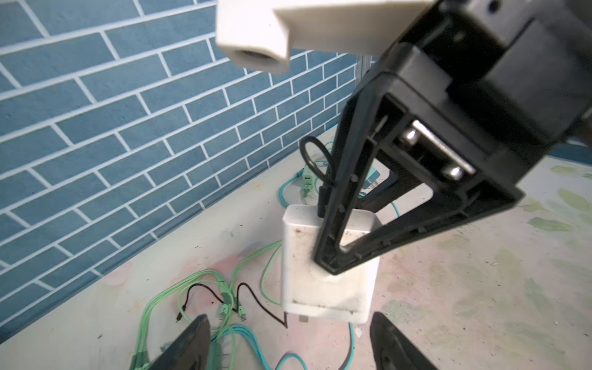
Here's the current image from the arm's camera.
- Of the two, point (502, 358) and the plug @ (327, 288), which one is farther back?
= point (502, 358)
- Which one is more in the foreground, point (126, 87) or point (373, 195)?
= point (373, 195)
- Point (263, 296) is how far from the camera, in millimeters? A rough figure will do. Leave out the unit.
= 335
- Point (435, 203) is how far from the plug @ (327, 288), in millimeters? A rough figure will do. Leave out the unit.
= 66
- Quick check: how far is point (465, 278) from point (373, 195), in millimeters? A rough figure will do. Leave out the unit.
= 286
